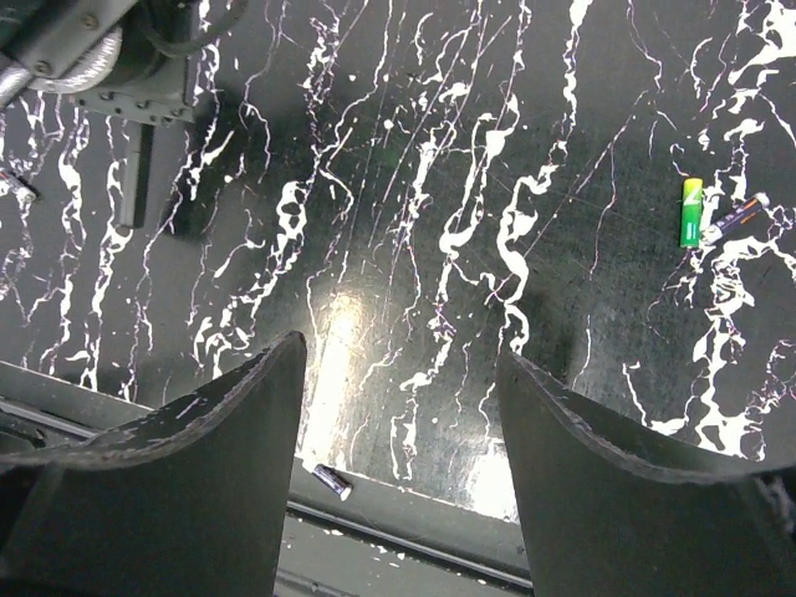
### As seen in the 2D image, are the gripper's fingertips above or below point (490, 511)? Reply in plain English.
The gripper's fingertips appear above point (490, 511) in the 2D image.

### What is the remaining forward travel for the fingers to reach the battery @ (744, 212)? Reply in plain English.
Moving straight along its axis, the tool tip reaches the level of the battery @ (744, 212) after 0.153 meters.

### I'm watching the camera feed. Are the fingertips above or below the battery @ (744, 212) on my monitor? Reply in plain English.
The fingertips appear below the battery @ (744, 212) in the picture.

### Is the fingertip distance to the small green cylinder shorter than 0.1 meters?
no

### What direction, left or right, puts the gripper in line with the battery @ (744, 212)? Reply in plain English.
Compared with the jaws, the battery @ (744, 212) is off to the right.

